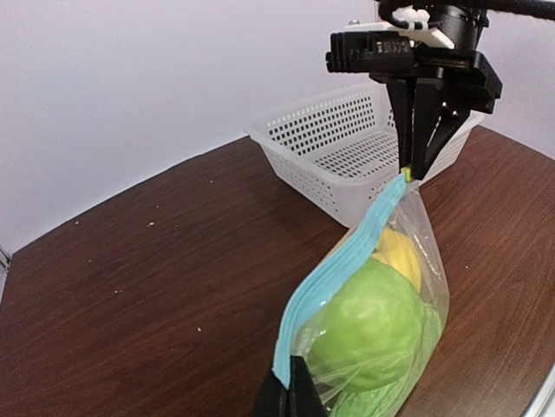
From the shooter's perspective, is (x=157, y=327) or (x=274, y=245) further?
(x=274, y=245)

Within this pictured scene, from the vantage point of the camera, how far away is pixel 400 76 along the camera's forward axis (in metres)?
0.19

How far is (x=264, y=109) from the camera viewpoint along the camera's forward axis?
696 mm

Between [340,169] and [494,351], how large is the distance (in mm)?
364

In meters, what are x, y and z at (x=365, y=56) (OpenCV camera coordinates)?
(0.043, -0.085, 0.135)

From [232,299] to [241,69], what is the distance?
52.6cm

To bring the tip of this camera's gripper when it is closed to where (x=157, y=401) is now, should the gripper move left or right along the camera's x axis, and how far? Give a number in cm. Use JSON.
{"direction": "left", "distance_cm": 12.9}

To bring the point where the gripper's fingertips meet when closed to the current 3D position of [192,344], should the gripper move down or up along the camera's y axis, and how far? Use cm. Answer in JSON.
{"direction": "down", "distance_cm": 8.4}

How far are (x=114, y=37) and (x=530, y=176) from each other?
0.85 m

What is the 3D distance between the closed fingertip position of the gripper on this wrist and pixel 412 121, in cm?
19.3

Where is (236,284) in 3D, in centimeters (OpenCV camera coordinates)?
(-5.9, 8.0, 34.2)

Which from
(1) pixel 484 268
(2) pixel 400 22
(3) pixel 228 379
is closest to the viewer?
(2) pixel 400 22

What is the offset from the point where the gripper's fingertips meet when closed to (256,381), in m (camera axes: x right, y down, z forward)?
(-0.028, 0.102, 0.153)

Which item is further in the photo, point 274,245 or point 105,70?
point 105,70

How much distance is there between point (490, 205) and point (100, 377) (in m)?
0.58

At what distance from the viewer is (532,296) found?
0.821 ft

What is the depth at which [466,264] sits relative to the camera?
1.010 ft

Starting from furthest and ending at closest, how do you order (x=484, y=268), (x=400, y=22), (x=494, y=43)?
1. (x=494, y=43)
2. (x=484, y=268)
3. (x=400, y=22)

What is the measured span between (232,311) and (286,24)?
0.65 meters

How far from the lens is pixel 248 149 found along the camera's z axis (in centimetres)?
60.9

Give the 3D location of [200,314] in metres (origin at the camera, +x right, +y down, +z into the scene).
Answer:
(-0.097, 0.111, 0.315)

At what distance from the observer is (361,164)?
493 mm

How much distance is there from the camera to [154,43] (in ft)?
1.59

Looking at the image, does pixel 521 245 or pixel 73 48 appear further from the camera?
pixel 73 48

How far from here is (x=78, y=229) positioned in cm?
48.8

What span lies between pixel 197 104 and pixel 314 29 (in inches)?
14.32

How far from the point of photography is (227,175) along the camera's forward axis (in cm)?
53.9
